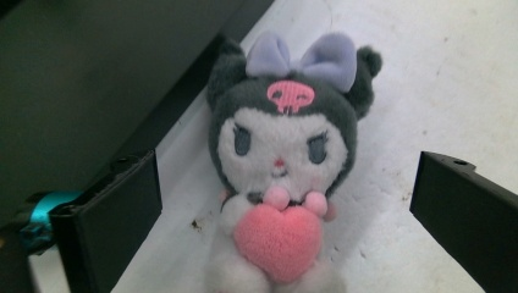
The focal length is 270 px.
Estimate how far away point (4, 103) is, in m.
0.150
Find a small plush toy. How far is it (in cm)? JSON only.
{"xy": [288, 105], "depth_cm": 10.2}
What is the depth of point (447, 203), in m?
0.079
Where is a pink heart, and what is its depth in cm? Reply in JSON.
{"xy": [277, 236], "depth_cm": 8.7}
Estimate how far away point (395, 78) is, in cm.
16.4
